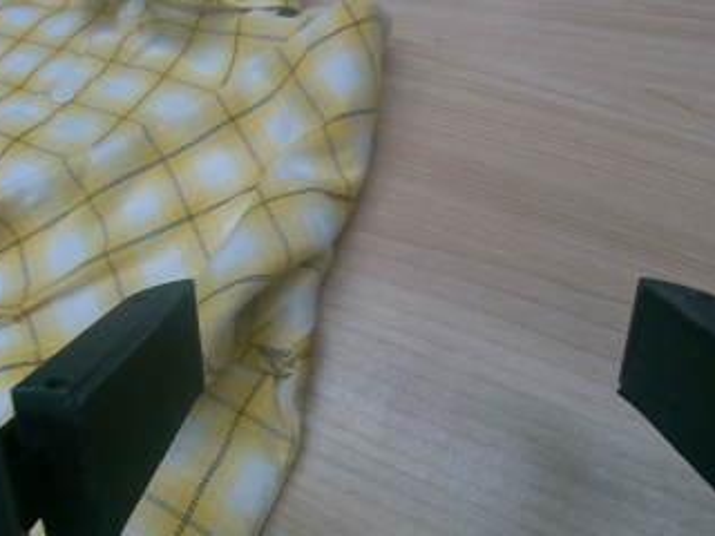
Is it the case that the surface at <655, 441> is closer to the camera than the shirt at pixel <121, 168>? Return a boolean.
true
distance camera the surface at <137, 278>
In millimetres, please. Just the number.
166
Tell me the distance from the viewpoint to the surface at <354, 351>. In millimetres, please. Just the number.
143
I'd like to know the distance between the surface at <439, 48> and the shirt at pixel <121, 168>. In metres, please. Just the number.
0.141
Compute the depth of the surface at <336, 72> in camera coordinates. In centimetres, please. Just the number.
16.7
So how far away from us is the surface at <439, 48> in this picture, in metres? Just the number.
0.214
